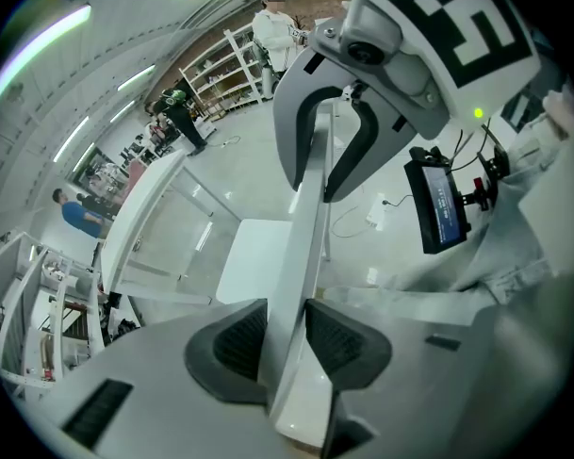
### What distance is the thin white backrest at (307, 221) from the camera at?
112 millimetres

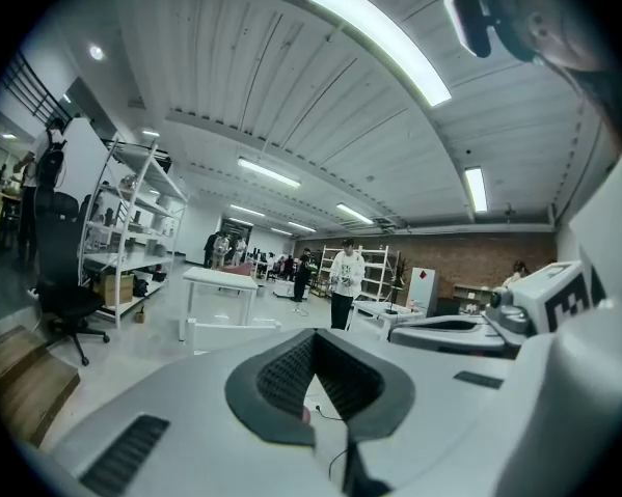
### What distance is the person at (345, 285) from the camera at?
2243 millimetres

